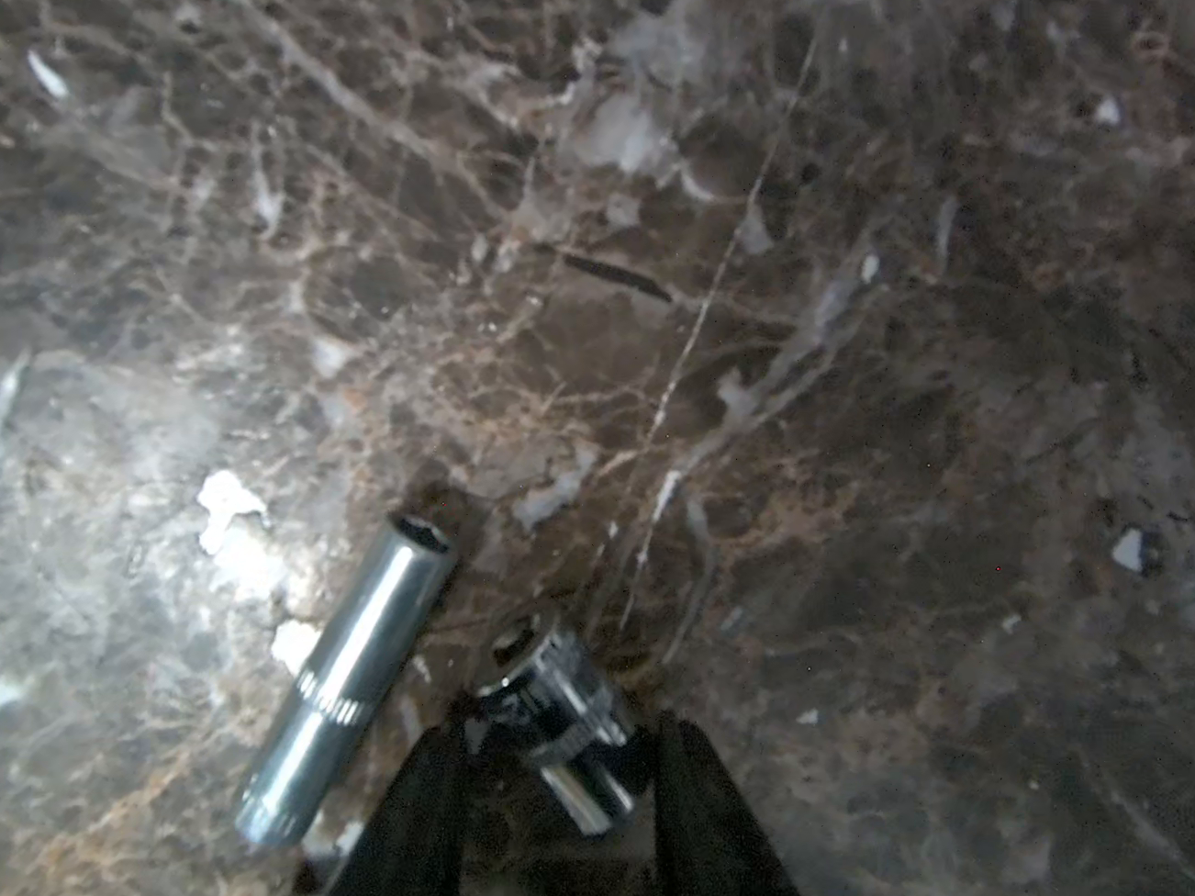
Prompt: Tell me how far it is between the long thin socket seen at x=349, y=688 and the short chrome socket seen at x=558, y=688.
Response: 1.2 inches.

